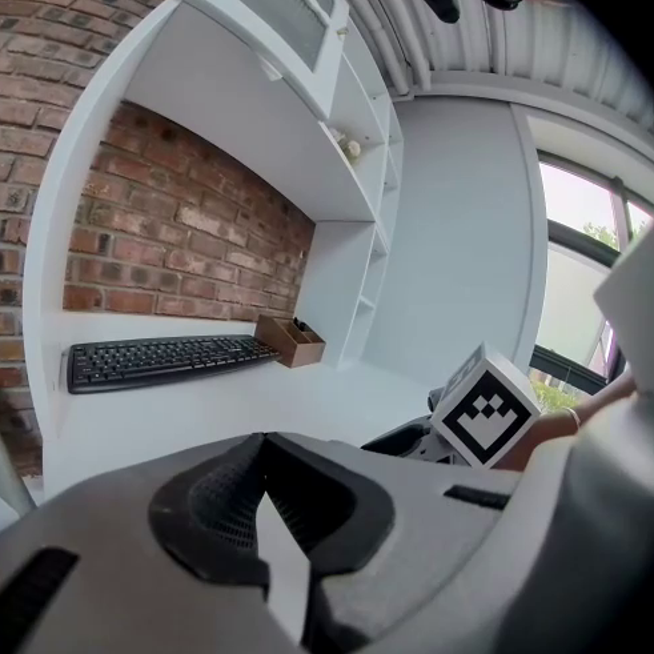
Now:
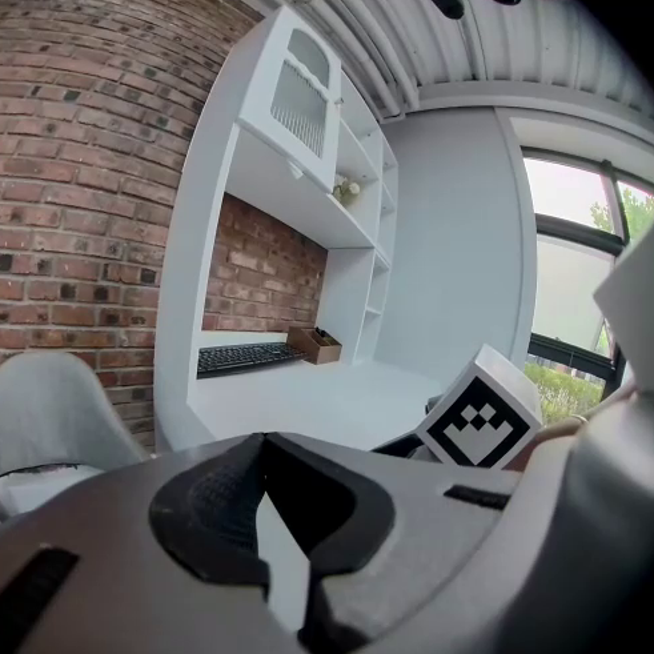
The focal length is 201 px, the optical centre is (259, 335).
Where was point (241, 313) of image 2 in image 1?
[193, 293]
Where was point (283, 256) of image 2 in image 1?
[257, 223]
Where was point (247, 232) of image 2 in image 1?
[207, 184]
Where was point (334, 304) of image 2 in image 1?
[320, 291]
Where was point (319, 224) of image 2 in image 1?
[306, 180]
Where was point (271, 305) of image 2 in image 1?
[237, 286]
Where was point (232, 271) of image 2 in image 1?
[182, 233]
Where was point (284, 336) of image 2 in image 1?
[252, 327]
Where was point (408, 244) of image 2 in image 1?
[411, 228]
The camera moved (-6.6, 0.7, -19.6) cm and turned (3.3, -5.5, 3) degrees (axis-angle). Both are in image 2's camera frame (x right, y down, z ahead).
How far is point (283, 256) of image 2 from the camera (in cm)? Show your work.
Match in image 1: (257, 223)
Lens distortion: too large to triangulate
Depth by eye: about 82.8 cm
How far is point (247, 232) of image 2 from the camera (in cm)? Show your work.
Match in image 1: (207, 184)
Lens distortion: too large to triangulate
Depth by eye: about 68.4 cm
